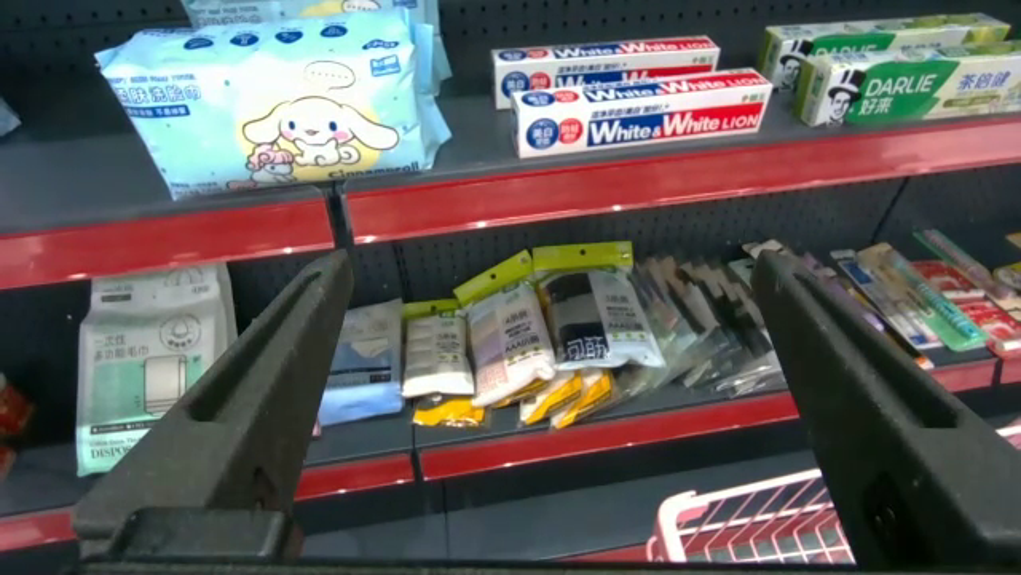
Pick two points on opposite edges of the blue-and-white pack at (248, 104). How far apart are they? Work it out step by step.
Physical size ≈ 20.2 cm
Edge pixels: (132, 118), (433, 83)
Size in pixels = √((433 - 132)² + (118 - 83)²) = 303 px
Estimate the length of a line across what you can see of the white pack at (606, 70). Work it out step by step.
Physical size ≈ 20.2 cm
Edge pixels: (495, 79), (714, 63)
Size in pixels = √((714 - 495)² + (79 - 63)²) = 220 px
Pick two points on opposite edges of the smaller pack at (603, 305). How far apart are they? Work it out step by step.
Physical size ≈ 12.8 cm
Edge pixels: (548, 320), (636, 297)
Size in pixels = √((636 - 548)² + (320 - 297)²) = 91 px
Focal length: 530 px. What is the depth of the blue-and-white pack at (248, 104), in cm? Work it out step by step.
Depth = focal length · physical size / size in pixels = 530 · 20.2 / 303 = 35.3 cm
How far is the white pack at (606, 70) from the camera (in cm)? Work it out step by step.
Depth = focal length · physical size / size in pixels = 530 · 20.2 / 220 = 48.7 cm
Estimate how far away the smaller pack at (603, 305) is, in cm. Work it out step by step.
Depth = focal length · physical size / size in pixels = 530 · 12.8 / 91 = 74.5 cm
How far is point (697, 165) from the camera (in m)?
0.424
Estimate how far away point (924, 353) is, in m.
0.767
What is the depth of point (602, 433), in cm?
68.7
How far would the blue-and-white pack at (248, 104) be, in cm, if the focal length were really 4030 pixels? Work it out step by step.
Depth = focal length · physical size / size in pixels = 4030 · 20.2 / 303 = 268.7 cm
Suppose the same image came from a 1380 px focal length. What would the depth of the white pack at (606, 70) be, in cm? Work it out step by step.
Depth = focal length · physical size / size in pixels = 1380 · 20.2 / 220 = 126.7 cm
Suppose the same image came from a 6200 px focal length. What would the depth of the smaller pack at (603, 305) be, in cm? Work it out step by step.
Depth = focal length · physical size / size in pixels = 6200 · 12.8 / 91 = 872.1 cm
